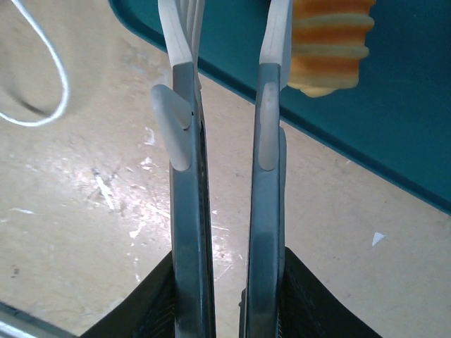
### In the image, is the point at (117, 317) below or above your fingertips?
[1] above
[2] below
2

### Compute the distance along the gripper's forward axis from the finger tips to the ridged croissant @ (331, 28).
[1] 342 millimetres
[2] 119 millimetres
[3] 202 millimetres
2

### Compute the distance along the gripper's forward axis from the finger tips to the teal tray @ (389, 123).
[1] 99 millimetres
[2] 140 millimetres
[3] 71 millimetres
2

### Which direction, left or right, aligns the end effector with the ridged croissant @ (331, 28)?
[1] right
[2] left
1

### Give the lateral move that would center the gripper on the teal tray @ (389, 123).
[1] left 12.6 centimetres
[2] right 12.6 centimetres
2

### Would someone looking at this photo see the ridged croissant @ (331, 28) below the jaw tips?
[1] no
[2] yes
1

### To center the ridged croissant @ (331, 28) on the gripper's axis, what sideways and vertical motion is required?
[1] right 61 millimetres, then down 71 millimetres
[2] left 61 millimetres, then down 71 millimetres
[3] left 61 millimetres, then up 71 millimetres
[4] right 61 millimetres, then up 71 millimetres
4

